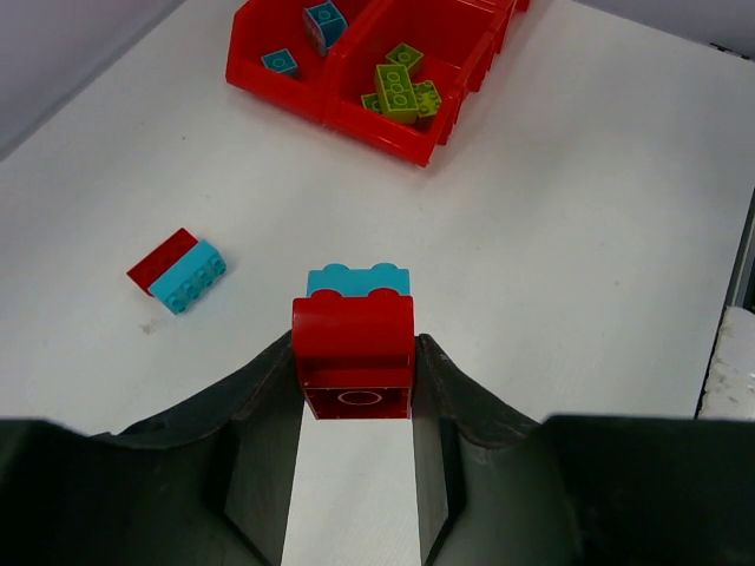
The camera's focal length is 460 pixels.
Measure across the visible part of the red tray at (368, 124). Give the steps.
Physical size ≈ 27.0 cm
Edges: (229, 83), (481, 83)
Size in pixels = 481 - 229 = 252 px
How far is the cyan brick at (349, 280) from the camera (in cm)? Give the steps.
Physical size ≈ 3.0 cm
Edges: (308, 280), (409, 280)
Size in pixels = 409 - 308 = 101 px
Distance from the camera = focal length * physical size / size in pixels = 460 * 3.0 / 101 = 13.7 cm
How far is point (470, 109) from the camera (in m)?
0.509
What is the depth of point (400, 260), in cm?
43.0
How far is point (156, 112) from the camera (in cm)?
50.2
